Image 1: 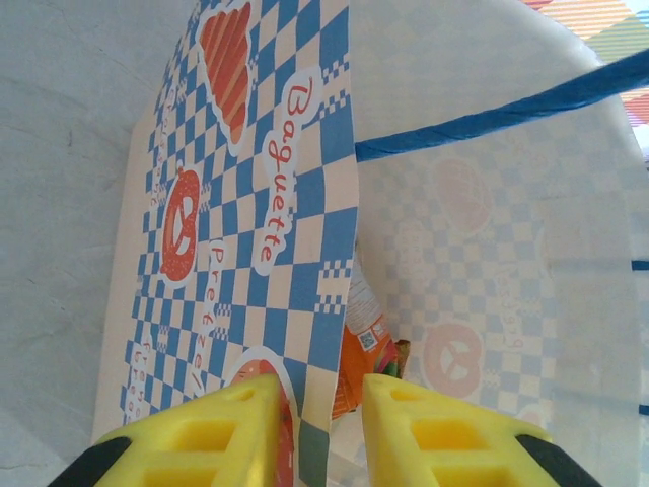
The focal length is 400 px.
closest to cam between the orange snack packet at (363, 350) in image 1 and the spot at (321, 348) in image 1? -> The spot at (321, 348) in image 1
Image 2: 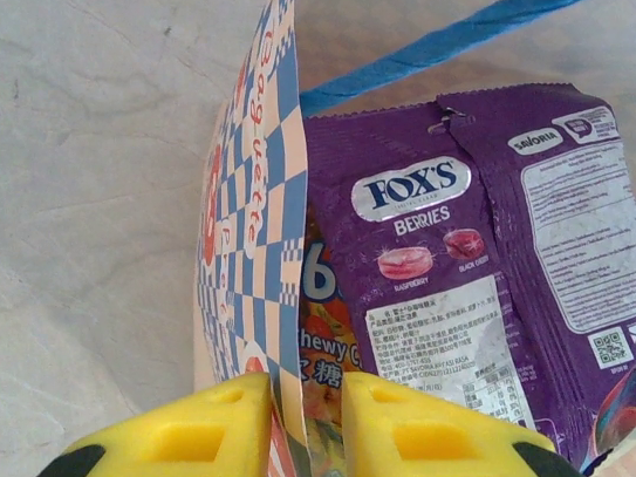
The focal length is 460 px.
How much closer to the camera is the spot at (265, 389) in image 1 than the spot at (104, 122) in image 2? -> 23.8 centimetres
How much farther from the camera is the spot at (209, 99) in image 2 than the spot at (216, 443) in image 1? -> 27.9 centimetres
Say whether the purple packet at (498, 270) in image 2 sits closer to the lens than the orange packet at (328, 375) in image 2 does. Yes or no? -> Yes
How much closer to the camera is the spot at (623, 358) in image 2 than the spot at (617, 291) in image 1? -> 4.7 centimetres
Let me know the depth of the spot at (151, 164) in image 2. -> 33.0 centimetres
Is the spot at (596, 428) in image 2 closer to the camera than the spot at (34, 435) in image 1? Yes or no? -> Yes
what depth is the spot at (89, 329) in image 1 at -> 29.5 centimetres
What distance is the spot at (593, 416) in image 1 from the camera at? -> 20.8 centimetres
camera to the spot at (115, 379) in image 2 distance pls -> 31.1 centimetres
